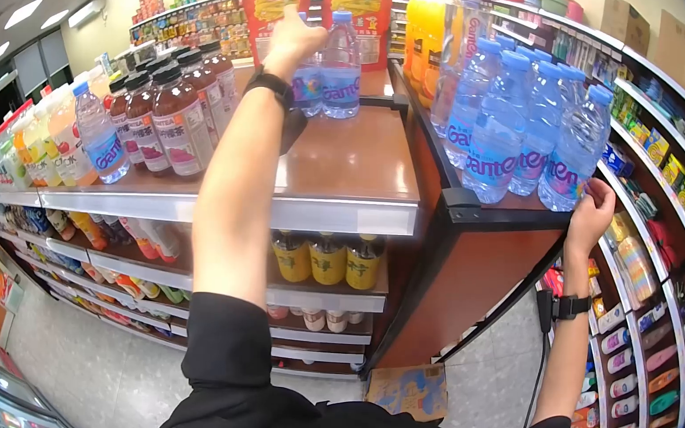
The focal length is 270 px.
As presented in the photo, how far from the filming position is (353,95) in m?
0.44

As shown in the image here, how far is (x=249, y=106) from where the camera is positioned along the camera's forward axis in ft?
0.84

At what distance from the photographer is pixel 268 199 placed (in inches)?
10.39

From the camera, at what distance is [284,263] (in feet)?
1.61

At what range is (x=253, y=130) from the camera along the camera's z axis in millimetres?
247

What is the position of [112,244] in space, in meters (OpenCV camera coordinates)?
(-0.705, 0.098, 0.607)

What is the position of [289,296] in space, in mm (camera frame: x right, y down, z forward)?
(-109, 172, 537)

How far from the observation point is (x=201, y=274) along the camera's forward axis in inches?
8.11

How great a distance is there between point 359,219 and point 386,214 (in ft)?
0.11

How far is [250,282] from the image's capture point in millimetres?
220

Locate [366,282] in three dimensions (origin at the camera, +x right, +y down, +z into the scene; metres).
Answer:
(0.047, 0.130, 0.506)

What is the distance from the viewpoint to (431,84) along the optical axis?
46.1 centimetres

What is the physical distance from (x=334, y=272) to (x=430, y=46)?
0.47m

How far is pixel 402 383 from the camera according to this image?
92.7 cm

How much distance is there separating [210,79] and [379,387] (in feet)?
3.67
